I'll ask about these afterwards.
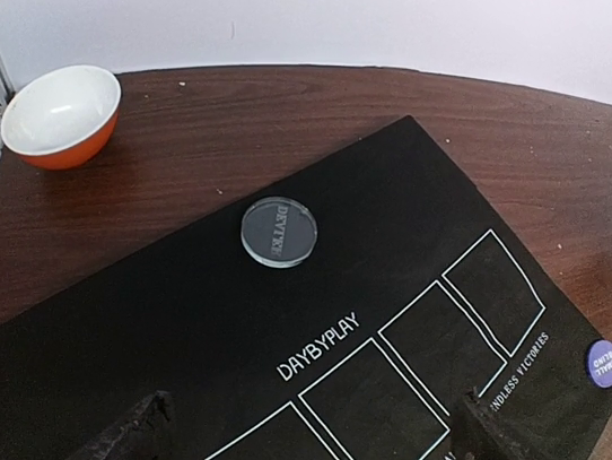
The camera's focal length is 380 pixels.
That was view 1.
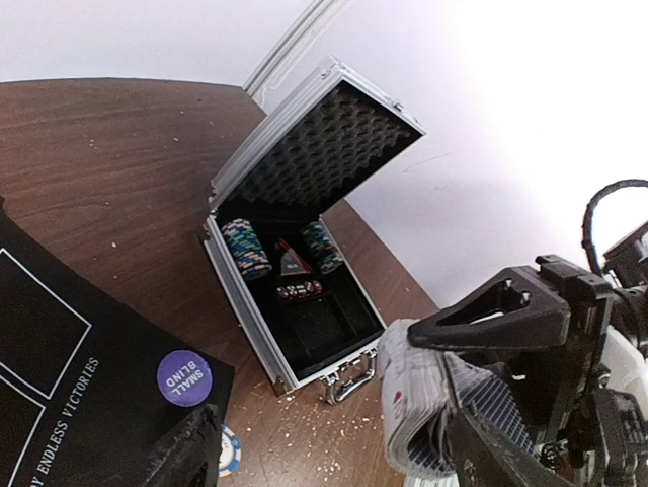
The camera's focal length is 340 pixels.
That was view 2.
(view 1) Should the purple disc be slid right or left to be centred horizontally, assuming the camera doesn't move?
left
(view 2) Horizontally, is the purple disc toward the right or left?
left
